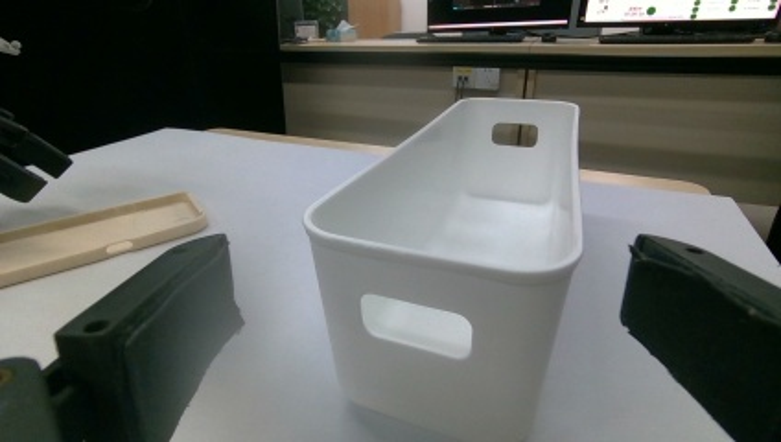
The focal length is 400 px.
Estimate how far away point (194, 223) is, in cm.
34.7
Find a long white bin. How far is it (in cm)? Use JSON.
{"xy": [446, 234], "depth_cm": 33.1}
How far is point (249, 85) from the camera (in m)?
1.474
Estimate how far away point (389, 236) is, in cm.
23.8
